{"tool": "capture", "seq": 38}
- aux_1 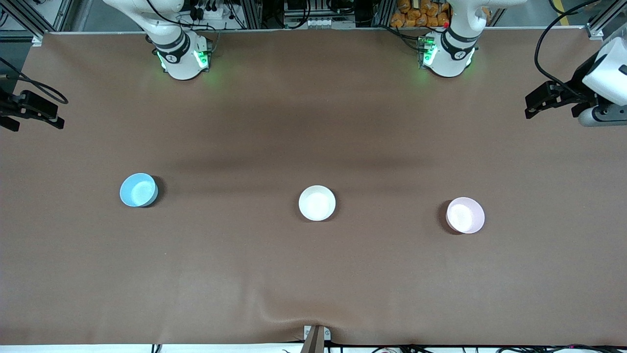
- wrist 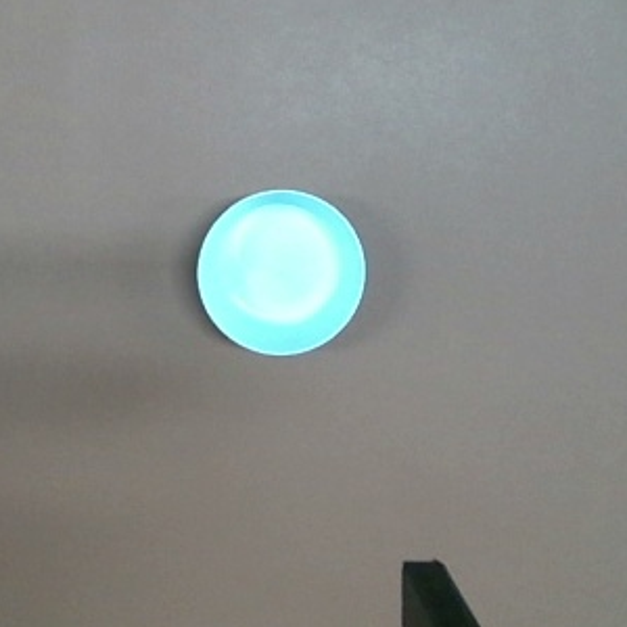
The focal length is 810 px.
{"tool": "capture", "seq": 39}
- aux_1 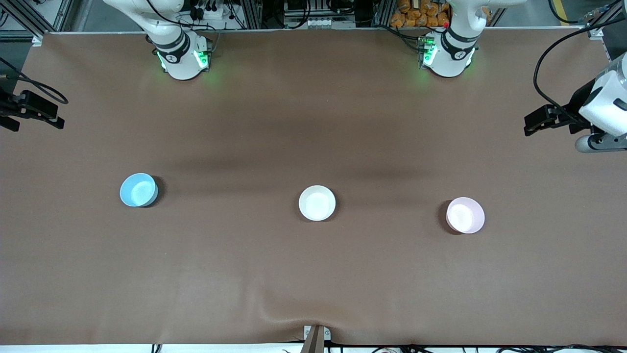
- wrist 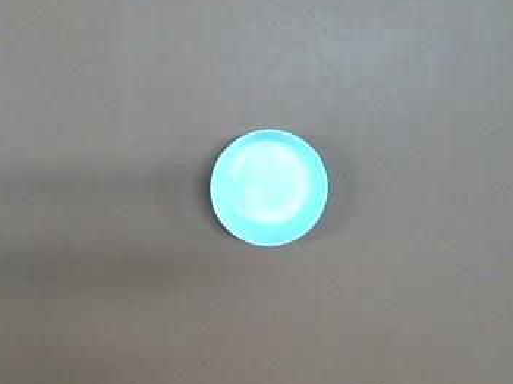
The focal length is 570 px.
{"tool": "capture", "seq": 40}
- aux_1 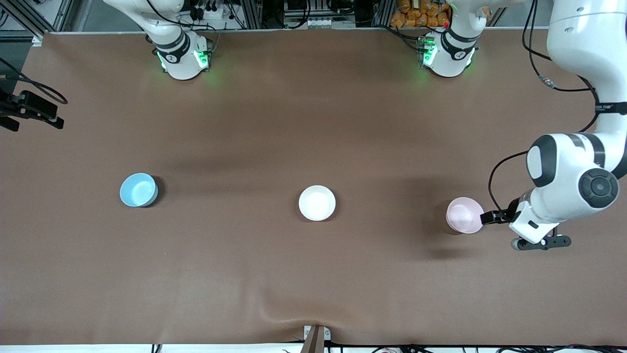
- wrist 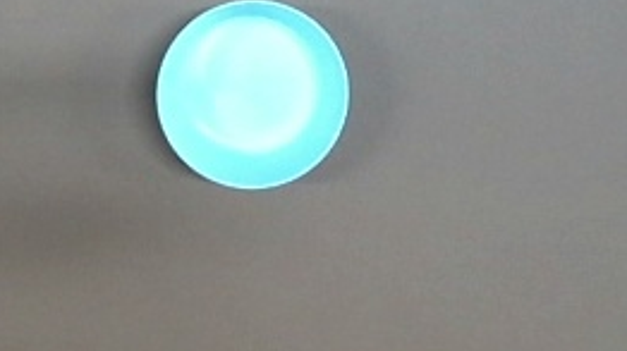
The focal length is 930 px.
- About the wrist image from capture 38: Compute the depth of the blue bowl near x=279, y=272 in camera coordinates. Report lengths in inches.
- It's 24.5 in away.
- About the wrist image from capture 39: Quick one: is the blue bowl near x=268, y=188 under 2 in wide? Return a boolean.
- False
